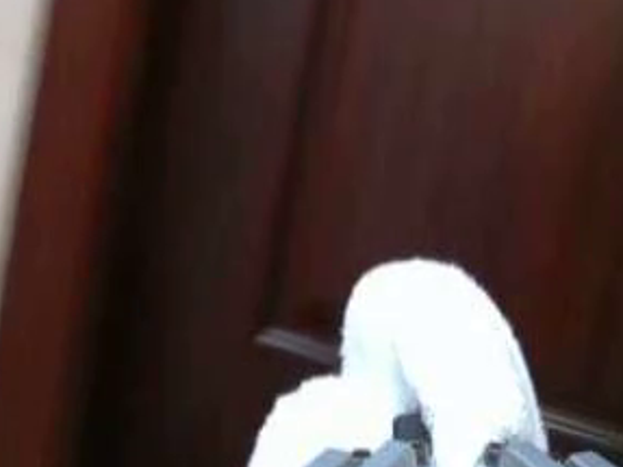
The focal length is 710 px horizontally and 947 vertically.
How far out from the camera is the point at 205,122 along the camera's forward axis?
72.6 cm

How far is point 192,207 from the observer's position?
724mm

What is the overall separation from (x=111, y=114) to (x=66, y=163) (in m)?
0.049

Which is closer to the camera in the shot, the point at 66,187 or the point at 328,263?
the point at 66,187

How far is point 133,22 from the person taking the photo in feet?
2.004

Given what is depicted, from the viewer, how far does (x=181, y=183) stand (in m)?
0.709

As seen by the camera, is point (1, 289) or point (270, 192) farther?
point (270, 192)

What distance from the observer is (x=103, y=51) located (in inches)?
24.18

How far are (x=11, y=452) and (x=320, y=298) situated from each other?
0.925 ft

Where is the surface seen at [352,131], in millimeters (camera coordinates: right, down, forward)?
(44, -78, 712)

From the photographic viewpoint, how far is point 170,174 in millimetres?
686

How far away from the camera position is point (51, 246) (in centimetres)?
61.9

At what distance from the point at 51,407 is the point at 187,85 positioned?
0.800 ft

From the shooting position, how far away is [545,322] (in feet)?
2.241

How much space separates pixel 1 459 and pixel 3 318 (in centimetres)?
8.6

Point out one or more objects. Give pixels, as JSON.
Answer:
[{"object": "towel", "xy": [433, 365]}]

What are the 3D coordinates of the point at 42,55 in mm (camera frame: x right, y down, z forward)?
(-224, -114, 630)
